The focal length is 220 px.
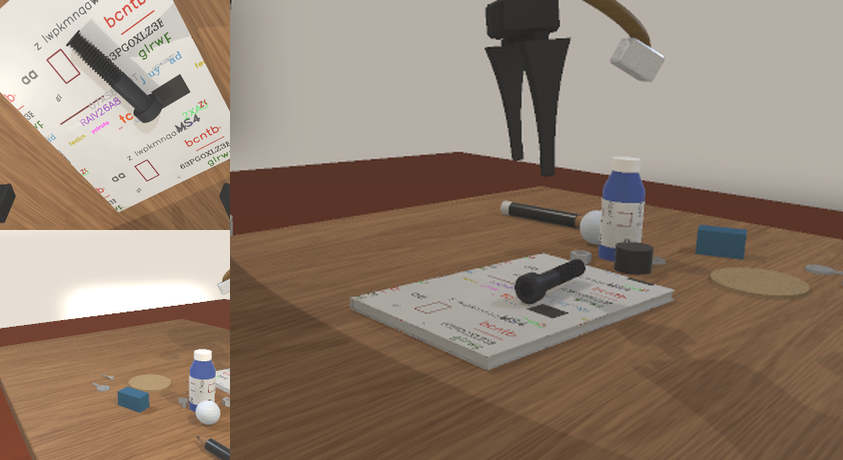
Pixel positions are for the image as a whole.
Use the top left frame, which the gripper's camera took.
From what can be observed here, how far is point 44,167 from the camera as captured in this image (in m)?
0.248

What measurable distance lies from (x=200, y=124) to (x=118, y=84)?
0.095 meters

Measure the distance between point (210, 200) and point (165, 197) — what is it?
0.185 ft

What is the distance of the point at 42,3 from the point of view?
0.166 metres

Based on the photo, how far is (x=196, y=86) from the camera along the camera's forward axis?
0.653ft

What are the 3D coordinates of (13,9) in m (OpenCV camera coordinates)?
(-0.077, -0.080, 0.167)

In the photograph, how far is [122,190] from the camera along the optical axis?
253mm

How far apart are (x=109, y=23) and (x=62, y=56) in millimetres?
47

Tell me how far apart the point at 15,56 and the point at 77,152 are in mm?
107

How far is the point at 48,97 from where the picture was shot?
0.200 metres

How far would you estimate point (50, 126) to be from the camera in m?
0.214

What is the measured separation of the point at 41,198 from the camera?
270 millimetres

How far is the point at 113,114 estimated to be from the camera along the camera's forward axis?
0.210 m

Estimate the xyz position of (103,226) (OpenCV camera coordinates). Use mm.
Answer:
(-15, 146, 294)

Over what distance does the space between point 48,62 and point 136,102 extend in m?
0.080

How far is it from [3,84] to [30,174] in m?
0.112

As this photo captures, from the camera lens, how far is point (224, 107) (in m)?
0.209

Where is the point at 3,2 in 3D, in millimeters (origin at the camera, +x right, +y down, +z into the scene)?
(-87, -89, 174)
